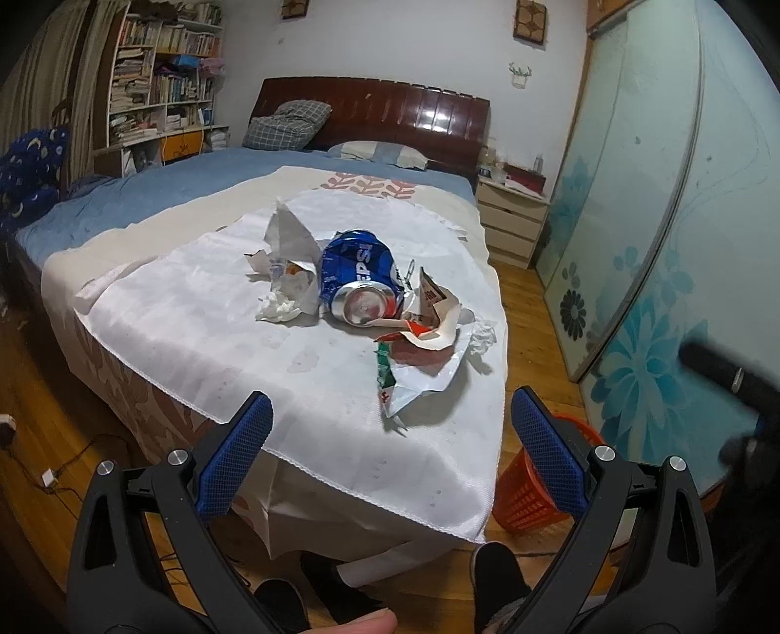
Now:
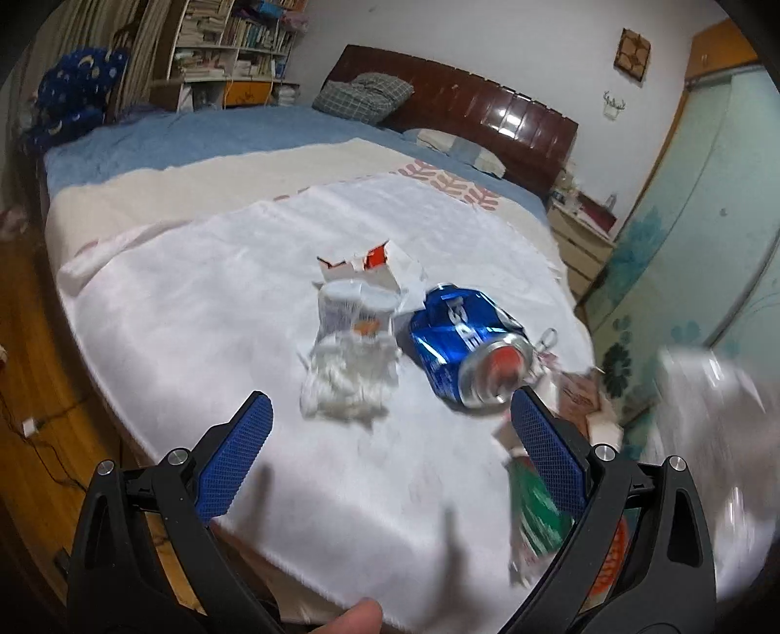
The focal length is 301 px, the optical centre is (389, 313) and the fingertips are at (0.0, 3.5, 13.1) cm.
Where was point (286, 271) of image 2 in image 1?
[226, 272]
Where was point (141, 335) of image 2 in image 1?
[136, 318]
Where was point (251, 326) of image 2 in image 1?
[204, 302]
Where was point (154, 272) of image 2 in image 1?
[139, 288]
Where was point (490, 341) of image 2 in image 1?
[349, 282]
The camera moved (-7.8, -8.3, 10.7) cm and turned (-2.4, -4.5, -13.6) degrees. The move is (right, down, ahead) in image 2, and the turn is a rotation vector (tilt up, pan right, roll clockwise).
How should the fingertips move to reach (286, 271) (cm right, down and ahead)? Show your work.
Same point in image 1: (226, 272)
Lens distortion: too large to triangulate
Depth: about 29.8 cm
Right of the camera: about -10.8 cm
Down from the camera: about -4.3 cm
From the fingertips = (right, down, depth) - fingertips = (-10.8, -4.3, 29.8) - (0.0, 3.5, 13.1) = (-10.8, -7.8, 16.7) cm
Between the fingers? no
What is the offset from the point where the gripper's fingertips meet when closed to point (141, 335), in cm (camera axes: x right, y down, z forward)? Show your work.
Same point in image 1: (136, 318)
Lens distortion: too large to triangulate
Depth: about 15.5 cm
Right of the camera: about -17.3 cm
Down from the camera: about 1.6 cm
From the fingertips = (right, down, depth) - fingertips = (-17.3, 1.6, 15.5) - (0.0, 3.5, 13.1) = (-17.3, -1.9, 2.4) cm
Between the fingers? no
